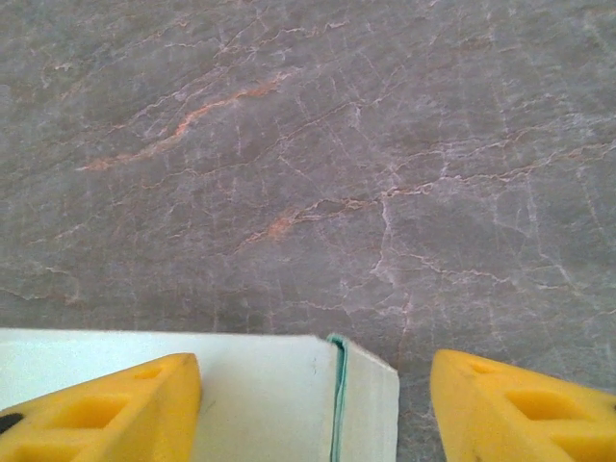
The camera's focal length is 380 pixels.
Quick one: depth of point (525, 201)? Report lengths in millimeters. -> The depth is 180 mm.
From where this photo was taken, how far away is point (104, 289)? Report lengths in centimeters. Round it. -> I'd estimate 25 cm.
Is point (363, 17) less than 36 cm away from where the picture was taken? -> Yep
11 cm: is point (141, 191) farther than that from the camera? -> Yep
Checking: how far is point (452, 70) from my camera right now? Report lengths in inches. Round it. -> I'd say 8 in.
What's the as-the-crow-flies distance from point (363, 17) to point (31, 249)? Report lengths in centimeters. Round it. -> Just about 29 cm.
